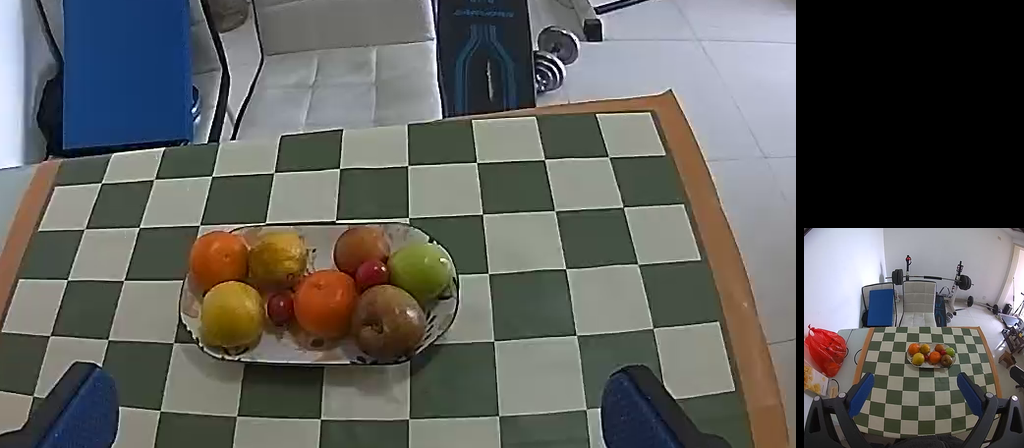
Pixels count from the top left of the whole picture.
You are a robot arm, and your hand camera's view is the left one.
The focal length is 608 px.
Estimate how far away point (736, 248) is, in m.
0.559
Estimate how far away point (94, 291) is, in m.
0.634
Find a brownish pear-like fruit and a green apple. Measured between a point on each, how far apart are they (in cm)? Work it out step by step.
Brownish pear-like fruit: at (388, 319), depth ≈ 49.6 cm
Green apple: at (420, 268), depth ≈ 54.3 cm
Difference across the image ≈ 4.8 cm
Depth difference = 54.3 - 49.6 = 4.7 cm
Total distance = √(difference across the image² + depth difference²) = √(4.8² + 4.7²) = 6.7 cm
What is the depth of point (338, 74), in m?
1.286
